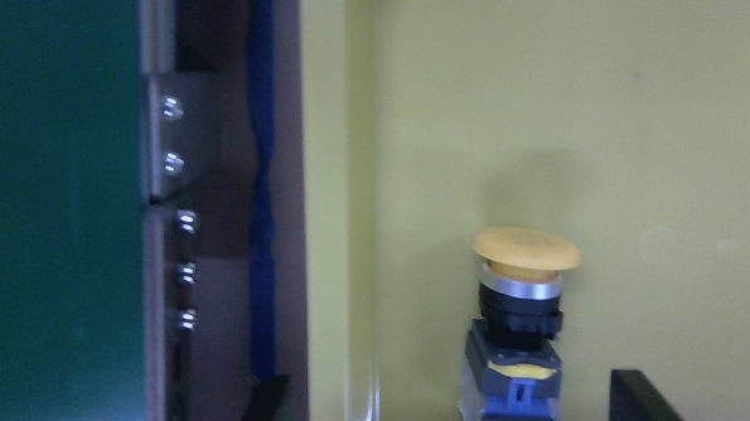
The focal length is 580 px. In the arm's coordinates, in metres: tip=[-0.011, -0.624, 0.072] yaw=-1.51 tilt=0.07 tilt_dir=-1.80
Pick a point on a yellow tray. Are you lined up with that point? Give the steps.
Yellow tray: pixel (570, 58)
Going straight down, the gripper lands at: (422, 305)
Gap right in the picture ≈ 0.057 m
Gap up in the picture ≈ 0.097 m
Picture right, in the arm's axes = (cos(yaw), sin(yaw)) = (cos(-1.51), sin(-1.51)) = (0.061, -0.998)
Picture up, in the arm's axes = (-sin(yaw), cos(yaw)) = (0.998, 0.061)
Move = gap right * picture right + gap up * picture up = 0.057 * (0.061, -0.998) + 0.097 * (0.998, 0.061) = (0.100, -0.051) m
Target = tip + move = (-0.011, -0.624) + (0.100, -0.051) = (0.089, -0.675) m
Length of the move = sqrt(0.100^2 + (-0.051)^2) = 0.112 m
Lined up (within 0.02 m)? 0.112 >= 0.02, so no
